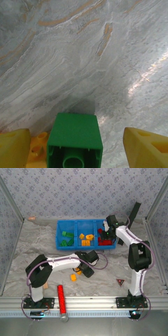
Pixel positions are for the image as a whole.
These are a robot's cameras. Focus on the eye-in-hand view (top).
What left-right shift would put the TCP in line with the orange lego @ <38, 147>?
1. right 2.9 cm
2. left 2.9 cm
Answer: 2
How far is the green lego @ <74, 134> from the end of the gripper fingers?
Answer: 0.7 cm
